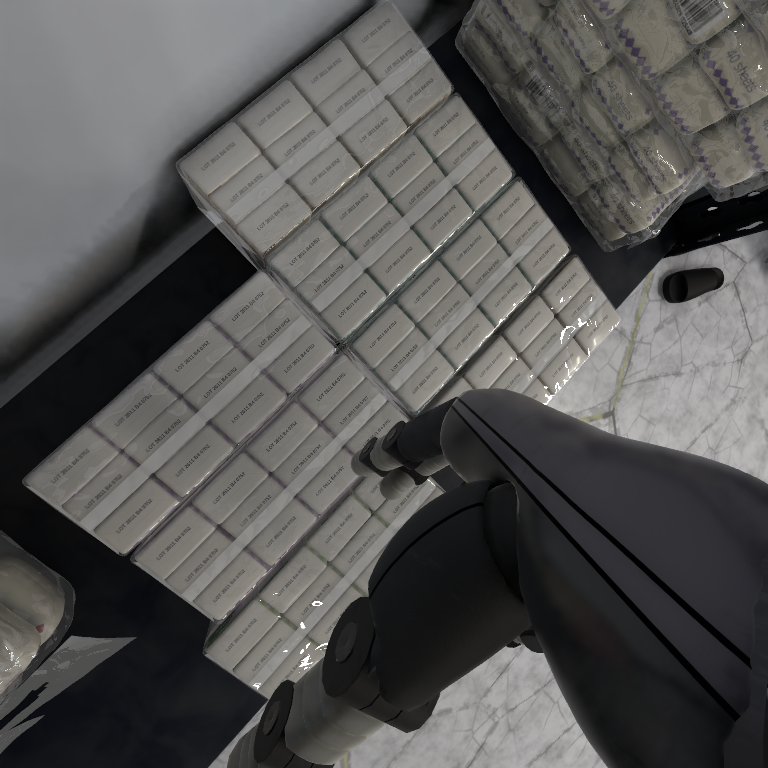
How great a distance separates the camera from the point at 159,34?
0.18 meters

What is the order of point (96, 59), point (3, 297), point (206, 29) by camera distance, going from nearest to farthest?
point (96, 59) → point (206, 29) → point (3, 297)

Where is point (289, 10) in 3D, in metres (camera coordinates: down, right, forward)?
(-0.232, -0.059, 0.236)

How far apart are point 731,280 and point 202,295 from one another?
1.81 m

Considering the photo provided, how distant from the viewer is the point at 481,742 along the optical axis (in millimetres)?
1216

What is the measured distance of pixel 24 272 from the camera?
9.59 inches

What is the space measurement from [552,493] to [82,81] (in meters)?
0.25

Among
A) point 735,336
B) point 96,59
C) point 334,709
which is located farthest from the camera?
point 735,336

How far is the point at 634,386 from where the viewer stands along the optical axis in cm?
130.2

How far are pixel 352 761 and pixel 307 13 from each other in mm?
1587

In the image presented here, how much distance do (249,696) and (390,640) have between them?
38.8 centimetres

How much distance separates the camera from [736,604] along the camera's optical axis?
0.04 meters

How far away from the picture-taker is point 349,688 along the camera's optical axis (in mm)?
78

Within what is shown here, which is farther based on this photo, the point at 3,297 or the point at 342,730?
the point at 3,297

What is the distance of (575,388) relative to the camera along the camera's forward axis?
123.9 cm

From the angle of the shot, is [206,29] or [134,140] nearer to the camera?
[206,29]

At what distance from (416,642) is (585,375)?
1.35m

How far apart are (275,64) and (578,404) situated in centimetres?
124.5

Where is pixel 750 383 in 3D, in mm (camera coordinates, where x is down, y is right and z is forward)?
(-2, 1396, 1449)

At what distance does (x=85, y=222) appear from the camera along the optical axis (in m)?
0.25

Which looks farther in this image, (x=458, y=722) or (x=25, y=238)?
(x=458, y=722)

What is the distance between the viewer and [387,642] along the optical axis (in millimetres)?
76

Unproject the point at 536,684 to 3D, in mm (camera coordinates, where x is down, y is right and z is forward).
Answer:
(996, 505, 1260)
